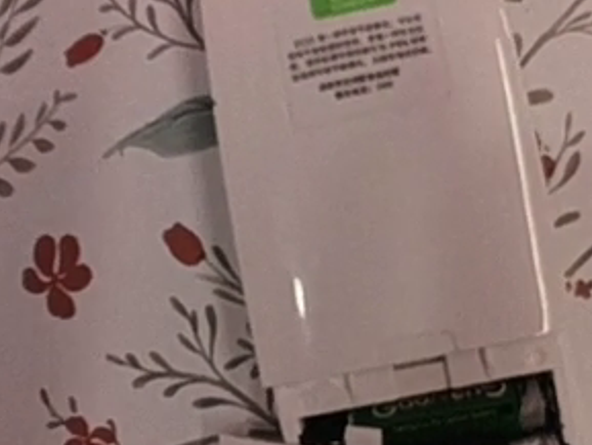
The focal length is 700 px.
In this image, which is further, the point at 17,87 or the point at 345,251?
the point at 17,87

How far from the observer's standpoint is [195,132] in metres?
0.140

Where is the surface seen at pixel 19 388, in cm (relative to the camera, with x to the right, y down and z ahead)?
(-6.1, 3.4, 14.1)

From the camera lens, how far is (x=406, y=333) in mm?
113

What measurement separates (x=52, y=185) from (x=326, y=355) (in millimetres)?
71

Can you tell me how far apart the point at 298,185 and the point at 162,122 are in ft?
0.128

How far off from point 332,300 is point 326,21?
0.048 m

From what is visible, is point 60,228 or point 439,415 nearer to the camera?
point 439,415

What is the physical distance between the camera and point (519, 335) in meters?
0.111

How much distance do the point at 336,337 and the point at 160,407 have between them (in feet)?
0.143

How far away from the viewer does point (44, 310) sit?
14.2cm

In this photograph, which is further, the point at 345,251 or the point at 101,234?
the point at 101,234

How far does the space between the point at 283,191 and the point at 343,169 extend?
0.035 feet

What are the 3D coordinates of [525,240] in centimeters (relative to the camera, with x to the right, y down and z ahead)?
(3.8, 0.3, 11.2)

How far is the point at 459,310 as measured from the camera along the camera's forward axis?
0.112 meters

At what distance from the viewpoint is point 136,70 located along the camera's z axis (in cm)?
14.4

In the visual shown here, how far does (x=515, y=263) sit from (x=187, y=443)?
0.073 meters

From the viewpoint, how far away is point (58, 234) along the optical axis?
0.143 metres

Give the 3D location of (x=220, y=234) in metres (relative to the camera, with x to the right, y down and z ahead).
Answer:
(-0.015, 0.002, 0.137)

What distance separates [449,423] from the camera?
4.47 inches

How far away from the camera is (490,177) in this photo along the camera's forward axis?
0.113 metres
